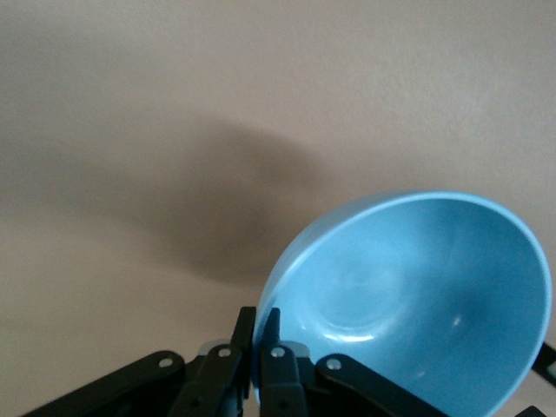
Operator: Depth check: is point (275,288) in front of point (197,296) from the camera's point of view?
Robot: yep
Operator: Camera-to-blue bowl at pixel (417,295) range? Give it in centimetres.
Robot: 16.9cm
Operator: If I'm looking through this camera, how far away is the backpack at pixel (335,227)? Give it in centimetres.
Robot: not in frame
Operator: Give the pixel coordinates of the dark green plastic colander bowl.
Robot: no dark green plastic colander bowl in view
